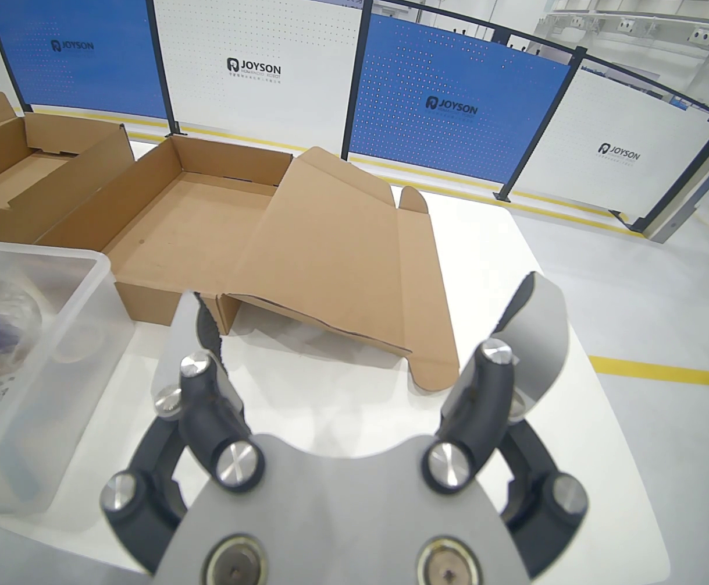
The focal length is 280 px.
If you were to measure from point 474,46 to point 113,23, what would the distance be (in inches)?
100.40

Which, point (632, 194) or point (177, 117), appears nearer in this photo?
point (177, 117)

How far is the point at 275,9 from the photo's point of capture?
1.61 m

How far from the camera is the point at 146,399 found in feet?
0.81

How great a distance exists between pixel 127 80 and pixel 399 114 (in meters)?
2.19

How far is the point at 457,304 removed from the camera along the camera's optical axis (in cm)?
38.8

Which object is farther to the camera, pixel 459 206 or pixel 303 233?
pixel 459 206

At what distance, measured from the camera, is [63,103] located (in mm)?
2045

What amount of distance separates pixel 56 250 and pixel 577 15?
345.9 centimetres

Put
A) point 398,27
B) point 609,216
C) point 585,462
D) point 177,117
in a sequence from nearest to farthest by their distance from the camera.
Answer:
point 585,462 < point 398,27 < point 177,117 < point 609,216

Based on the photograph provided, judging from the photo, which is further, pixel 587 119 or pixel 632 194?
pixel 632 194

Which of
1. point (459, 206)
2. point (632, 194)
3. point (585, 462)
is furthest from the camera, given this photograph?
point (632, 194)

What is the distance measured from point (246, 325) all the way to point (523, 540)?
301 mm

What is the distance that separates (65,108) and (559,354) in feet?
12.05

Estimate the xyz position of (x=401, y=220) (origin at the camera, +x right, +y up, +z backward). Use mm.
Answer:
(85, 126, -489)

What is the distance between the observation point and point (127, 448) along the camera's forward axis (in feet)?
0.72

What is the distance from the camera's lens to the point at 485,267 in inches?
17.88

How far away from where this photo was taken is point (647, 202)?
2.35 m

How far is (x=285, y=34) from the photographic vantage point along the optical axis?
1.72m

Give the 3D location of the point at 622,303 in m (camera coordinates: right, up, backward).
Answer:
(1.695, -0.074, -1.704)

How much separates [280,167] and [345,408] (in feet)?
1.33

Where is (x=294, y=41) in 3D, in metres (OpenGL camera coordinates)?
(-0.408, 1.727, -1.744)

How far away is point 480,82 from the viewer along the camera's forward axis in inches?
72.87
